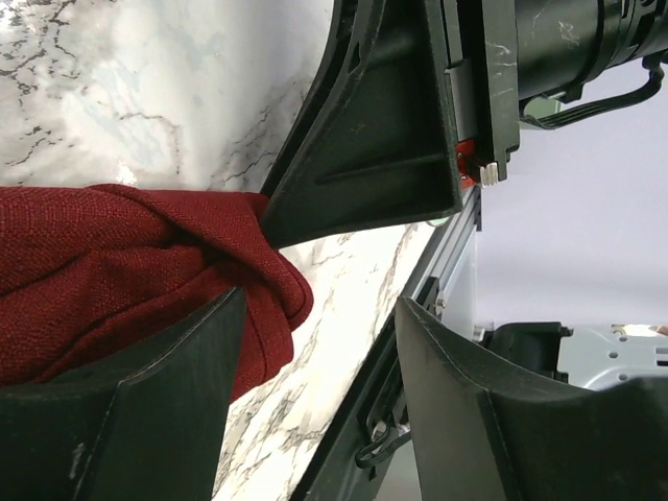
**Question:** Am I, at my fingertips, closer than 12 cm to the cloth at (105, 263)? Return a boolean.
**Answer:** true

